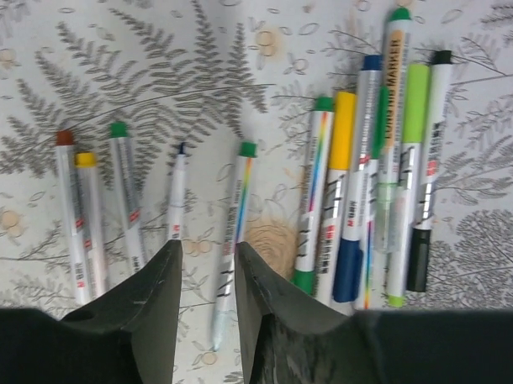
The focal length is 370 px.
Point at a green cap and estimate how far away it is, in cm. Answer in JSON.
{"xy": [418, 71], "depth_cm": 19.3}
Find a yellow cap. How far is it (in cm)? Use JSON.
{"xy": [339, 160], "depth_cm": 20.1}
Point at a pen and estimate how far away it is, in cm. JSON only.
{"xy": [441, 69], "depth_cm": 19.4}
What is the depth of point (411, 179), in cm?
20.5
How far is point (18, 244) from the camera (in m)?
0.214
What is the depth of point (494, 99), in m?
0.209
